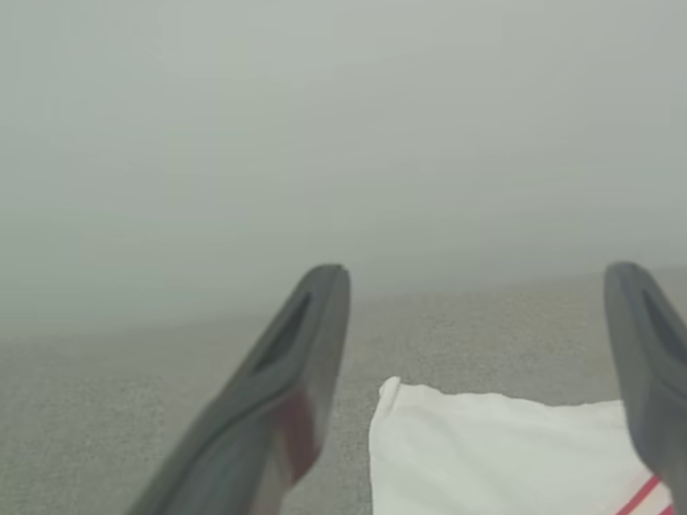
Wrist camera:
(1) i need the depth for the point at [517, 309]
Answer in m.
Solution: 0.437
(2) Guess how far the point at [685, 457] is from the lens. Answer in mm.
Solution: 67
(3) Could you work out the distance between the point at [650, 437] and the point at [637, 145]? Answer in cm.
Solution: 62.7
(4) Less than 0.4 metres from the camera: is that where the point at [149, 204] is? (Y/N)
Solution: N.
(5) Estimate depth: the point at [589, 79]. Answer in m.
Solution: 0.589
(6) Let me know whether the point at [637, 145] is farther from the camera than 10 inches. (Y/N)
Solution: Y.
